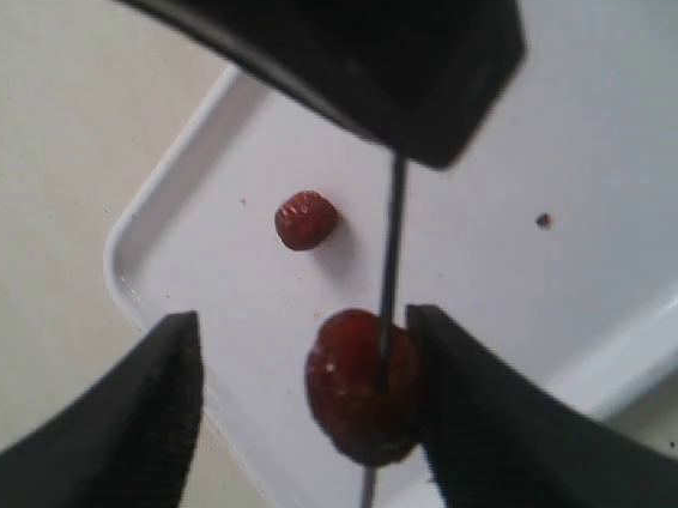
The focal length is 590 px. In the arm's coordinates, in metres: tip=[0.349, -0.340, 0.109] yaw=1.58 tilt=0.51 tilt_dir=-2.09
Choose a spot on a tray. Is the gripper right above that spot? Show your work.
Tray: pixel (573, 298)
Spot straight below the gripper: (434, 244)
Offset right in the picture: about 0.050 m
Offset up in the picture: about -0.015 m
Picture right, in the arm's axes = (cos(yaw), sin(yaw)) = (cos(1.58), sin(1.58)) = (-0.009, 1.000)
Picture up, in the arm's axes = (-sin(yaw), cos(yaw)) = (-1.000, -0.009)
Move = offset right * picture right + offset up * picture up = 0.050 * (-0.009, 1.000) + (-0.015) * (-1.000, -0.009) = (0.015, 0.050) m
Goal = tip + move = (0.349, -0.340) + (0.015, 0.050) = (0.364, -0.290) m
Distance to move = sqrt(0.015^2 + 0.050^2) = 0.052 m
Lined up (within 0.02 m)? 0.052 >= 0.02, so no
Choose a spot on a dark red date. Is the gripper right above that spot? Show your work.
Dark red date: pixel (307, 218)
Spot straight below the gripper: (434, 244)
Offset right in the picture: about -0.047 m
Offset up in the picture: about 0.009 m
Picture right, in the arm's axes = (cos(yaw), sin(yaw)) = (cos(1.58), sin(1.58)) = (-0.009, 1.000)
Picture up, in the arm's axes = (-sin(yaw), cos(yaw)) = (-1.000, -0.009)
Move = offset right * picture right + offset up * picture up = -0.047 * (-0.009, 1.000) + 0.009 * (-1.000, -0.009) = (-0.009, -0.047) m
Goal = tip + move = (0.349, -0.340) + (-0.009, -0.047) = (0.340, -0.387) m
Distance to move = sqrt((-0.009)^2 + (-0.047)^2) = 0.048 m
Lined up (within 0.02 m)? 0.048 >= 0.02, so no
